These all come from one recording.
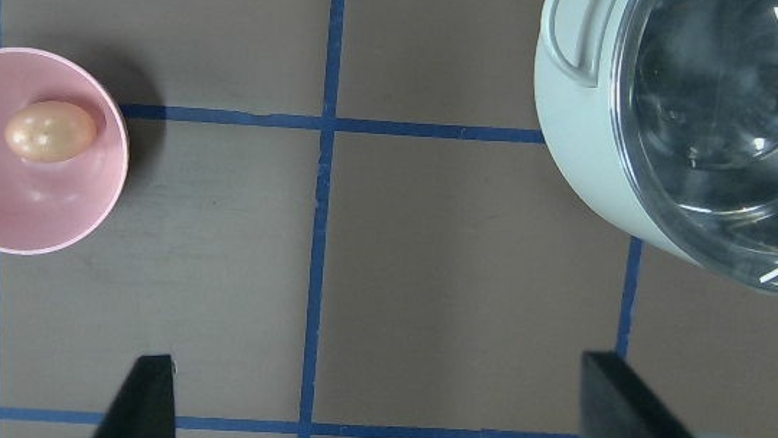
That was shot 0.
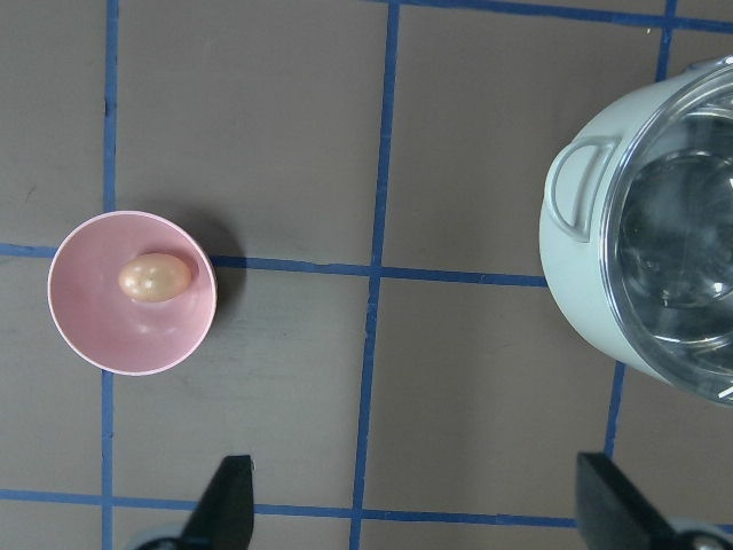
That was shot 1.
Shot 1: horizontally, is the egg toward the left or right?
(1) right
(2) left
2
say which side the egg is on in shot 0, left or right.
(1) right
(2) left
2
